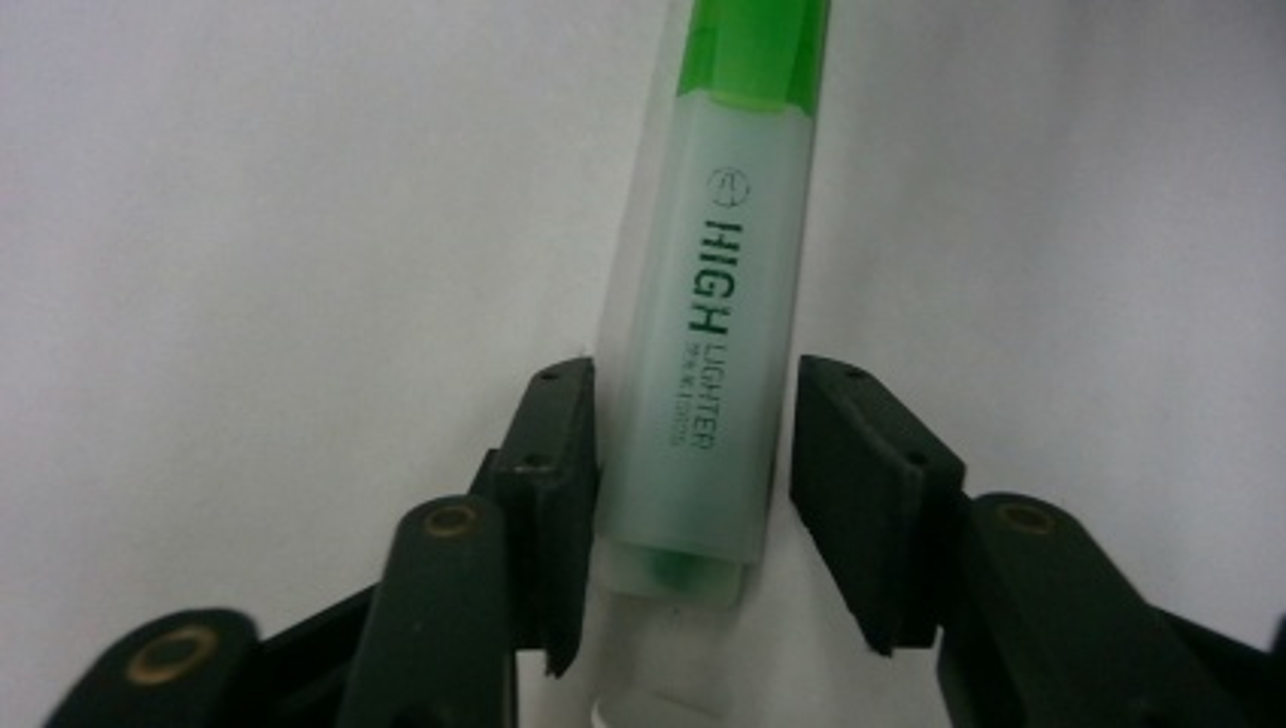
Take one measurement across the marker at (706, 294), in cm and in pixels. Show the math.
Physical size ≈ 2.4 cm
Endpoints: (641, 285), (788, 306)
Apparent size = √((788 − 641)² + (306 − 285)²) = 148 px
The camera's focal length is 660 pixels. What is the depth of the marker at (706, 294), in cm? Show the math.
Distance from the camera = focal length × physical size ÷ apparent size = 660 × 2.4 ÷ 148 = 10.7 cm
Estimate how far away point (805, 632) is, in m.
0.107
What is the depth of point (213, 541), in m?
0.109
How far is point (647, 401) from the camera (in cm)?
10.0
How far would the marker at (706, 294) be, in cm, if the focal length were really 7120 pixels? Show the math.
Distance from the camera = focal length × physical size ÷ apparent size = 7120 × 2.4 ÷ 148 = 115.5 cm
